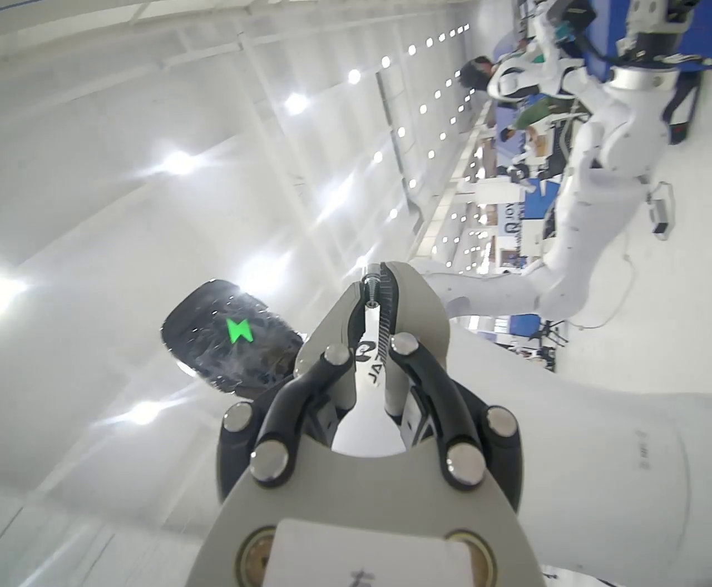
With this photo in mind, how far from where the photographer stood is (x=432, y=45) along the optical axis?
573.3cm

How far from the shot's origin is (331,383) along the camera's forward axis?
80 millimetres

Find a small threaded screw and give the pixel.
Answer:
(370,290)

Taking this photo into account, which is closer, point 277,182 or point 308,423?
point 308,423

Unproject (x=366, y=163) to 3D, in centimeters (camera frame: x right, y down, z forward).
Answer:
(5.5, -222.3, 507.0)

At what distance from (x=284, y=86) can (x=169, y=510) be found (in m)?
6.374

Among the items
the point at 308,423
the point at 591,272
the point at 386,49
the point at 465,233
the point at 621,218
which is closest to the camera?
the point at 308,423

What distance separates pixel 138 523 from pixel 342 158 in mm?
6228

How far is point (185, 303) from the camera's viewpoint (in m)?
0.432

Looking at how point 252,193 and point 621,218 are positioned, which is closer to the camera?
point 621,218

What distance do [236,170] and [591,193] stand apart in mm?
4129

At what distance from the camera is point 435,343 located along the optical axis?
10.0 cm

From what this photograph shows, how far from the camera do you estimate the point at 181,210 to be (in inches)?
129.29

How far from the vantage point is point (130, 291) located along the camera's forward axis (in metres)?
2.994

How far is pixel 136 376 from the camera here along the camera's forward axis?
3.072 meters

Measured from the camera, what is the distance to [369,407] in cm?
28.1

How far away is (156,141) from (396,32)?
4875mm

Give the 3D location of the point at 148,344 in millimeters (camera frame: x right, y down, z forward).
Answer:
(-2676, 811, 3144)
